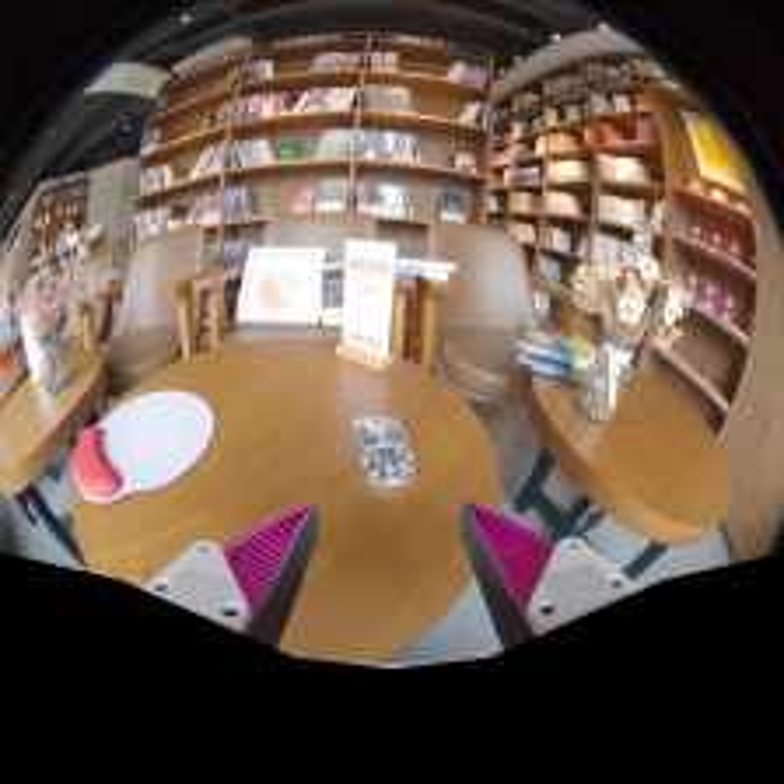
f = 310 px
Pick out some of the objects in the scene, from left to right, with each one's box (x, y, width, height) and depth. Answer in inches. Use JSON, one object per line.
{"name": "white mouse pad", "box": [74, 392, 140, 112], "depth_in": 12.4}
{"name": "brown leather chair", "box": [98, 224, 108, 168], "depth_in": 33.9}
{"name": "brown leather chair", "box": [220, 214, 158, 132], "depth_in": 40.9}
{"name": "framed picture", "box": [238, 248, 88, 78], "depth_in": 39.2}
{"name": "book", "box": [280, 144, 21, 17], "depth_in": 60.9}
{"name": "book", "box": [290, 186, 25, 28], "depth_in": 71.3}
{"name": "book", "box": [315, 178, 35, 36], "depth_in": 64.2}
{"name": "book", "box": [322, 262, 21, 64], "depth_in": 39.9}
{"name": "white sign stand", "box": [336, 242, 60, 129], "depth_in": 19.9}
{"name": "brown leather chair", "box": [427, 220, 112, 182], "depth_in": 38.1}
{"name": "book", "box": [441, 192, 28, 32], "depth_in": 71.6}
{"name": "book", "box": [455, 147, 21, 28], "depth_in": 62.2}
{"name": "book", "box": [514, 322, 81, 52], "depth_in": 24.5}
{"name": "glass flower vase", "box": [574, 326, 70, 98], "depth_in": 17.2}

